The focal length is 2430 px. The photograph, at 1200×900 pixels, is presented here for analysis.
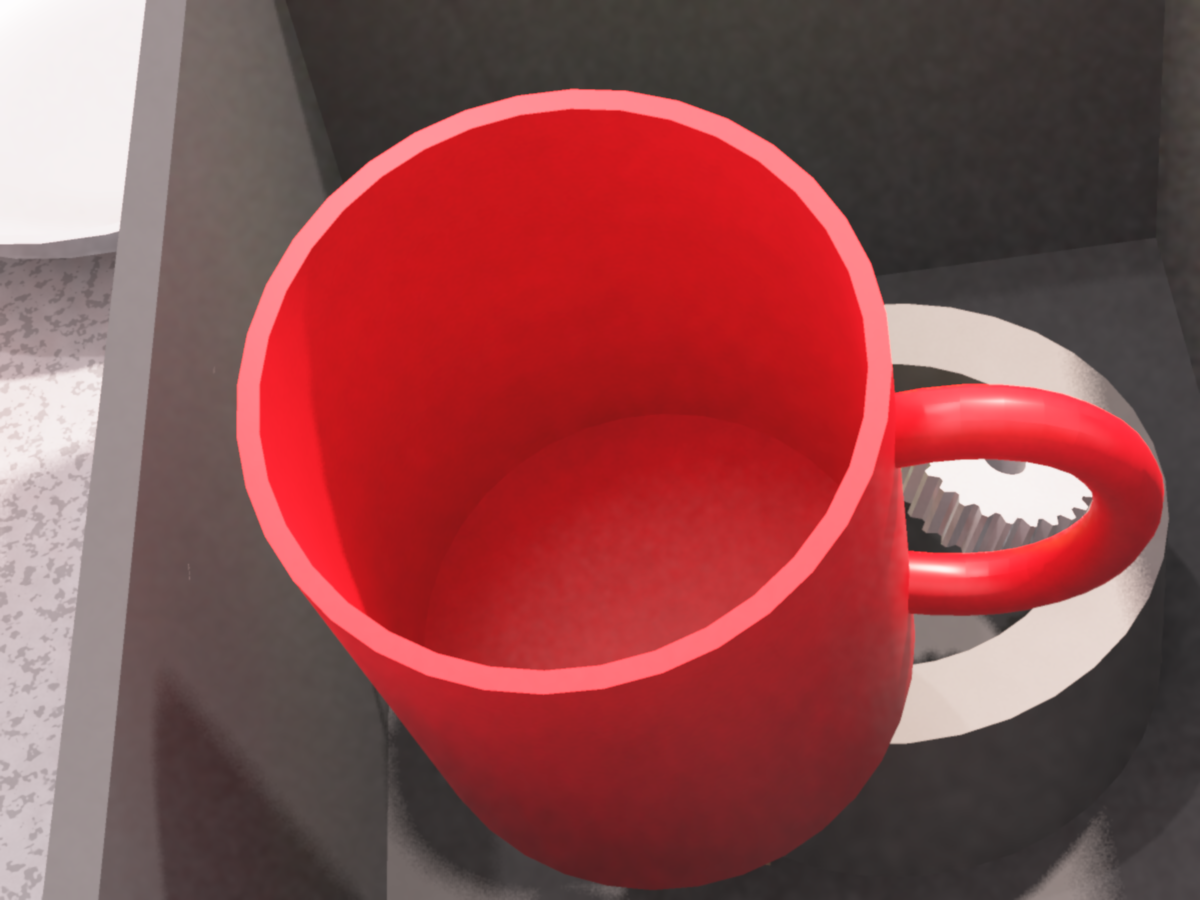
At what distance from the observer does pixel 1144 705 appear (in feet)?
1.581

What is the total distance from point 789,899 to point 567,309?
0.501ft

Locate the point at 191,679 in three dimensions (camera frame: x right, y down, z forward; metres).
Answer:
(-0.061, 0.034, 0.363)

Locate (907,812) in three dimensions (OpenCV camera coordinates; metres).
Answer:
(0.058, 0.069, 0.460)

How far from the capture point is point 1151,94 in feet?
1.782

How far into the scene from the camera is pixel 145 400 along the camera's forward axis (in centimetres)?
35.9

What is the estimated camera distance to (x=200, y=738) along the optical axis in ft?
1.193

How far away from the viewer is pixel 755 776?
348 mm

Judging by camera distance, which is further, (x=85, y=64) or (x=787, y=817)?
(x=85, y=64)

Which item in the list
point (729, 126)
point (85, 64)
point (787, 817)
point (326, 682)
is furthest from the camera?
point (85, 64)

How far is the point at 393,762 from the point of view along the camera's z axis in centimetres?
51.3

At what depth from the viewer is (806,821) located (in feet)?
1.258

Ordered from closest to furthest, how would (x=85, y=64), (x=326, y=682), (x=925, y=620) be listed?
(x=326, y=682) < (x=925, y=620) < (x=85, y=64)

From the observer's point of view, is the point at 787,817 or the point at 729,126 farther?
the point at 787,817

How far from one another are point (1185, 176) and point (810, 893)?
17.7cm

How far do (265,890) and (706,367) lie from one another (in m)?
0.111

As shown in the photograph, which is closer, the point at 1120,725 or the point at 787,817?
the point at 787,817

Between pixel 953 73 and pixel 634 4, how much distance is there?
2.92 inches

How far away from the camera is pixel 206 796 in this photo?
363mm

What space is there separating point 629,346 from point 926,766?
0.107m

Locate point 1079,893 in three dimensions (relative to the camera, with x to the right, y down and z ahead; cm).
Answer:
(9.3, 8.6, 47.0)

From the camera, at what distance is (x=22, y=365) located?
0.610 meters

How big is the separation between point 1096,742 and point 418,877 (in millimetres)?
139
